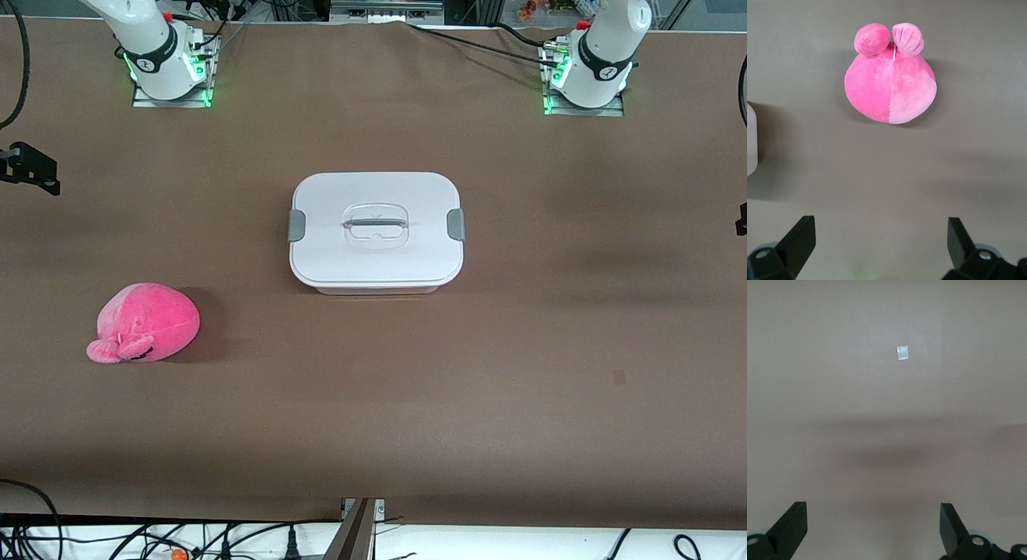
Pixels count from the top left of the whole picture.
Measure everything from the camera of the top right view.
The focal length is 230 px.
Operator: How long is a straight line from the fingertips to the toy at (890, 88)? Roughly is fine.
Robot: 28 centimeters.
